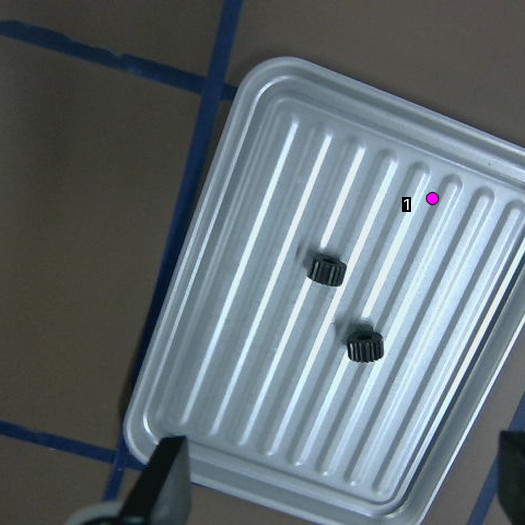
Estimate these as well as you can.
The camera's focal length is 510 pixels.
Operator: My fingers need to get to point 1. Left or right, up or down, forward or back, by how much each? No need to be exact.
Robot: Move 2 in right, 3 in up and 5 in forward.
